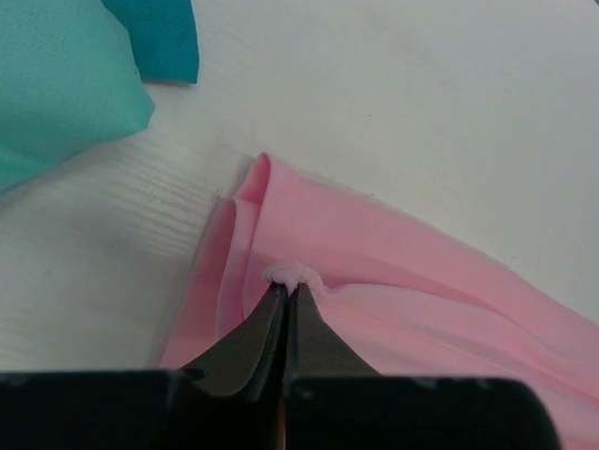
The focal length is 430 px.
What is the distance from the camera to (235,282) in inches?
7.65

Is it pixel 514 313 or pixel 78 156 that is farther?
pixel 514 313

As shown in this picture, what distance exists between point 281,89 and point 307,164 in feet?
0.122

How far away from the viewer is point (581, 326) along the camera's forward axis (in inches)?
12.74

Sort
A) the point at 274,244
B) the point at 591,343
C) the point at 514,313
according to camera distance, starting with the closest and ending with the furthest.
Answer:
the point at 274,244 → the point at 514,313 → the point at 591,343

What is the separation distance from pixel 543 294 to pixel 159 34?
0.291m

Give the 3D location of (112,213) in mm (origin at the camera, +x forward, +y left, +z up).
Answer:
(176, 76, 4)

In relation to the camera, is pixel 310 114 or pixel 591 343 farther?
pixel 591 343

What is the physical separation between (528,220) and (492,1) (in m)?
0.142

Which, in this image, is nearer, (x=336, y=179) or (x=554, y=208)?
(x=336, y=179)

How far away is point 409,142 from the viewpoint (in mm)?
243

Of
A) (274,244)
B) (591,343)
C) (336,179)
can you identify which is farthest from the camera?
(591,343)

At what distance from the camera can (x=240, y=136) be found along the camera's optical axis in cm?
19.9

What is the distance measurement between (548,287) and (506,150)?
10.8 centimetres

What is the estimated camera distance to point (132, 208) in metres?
0.180

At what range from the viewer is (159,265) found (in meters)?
0.185

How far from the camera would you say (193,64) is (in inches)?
7.08

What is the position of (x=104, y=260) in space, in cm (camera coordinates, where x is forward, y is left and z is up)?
(17.6, 7.9, -1.4)

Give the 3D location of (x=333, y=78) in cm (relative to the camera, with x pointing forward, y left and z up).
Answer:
(22.0, -1.7, 7.3)

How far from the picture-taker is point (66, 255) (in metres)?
0.169

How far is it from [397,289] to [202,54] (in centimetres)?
15.3

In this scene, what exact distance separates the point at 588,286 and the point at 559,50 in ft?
0.584

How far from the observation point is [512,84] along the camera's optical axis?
279 mm
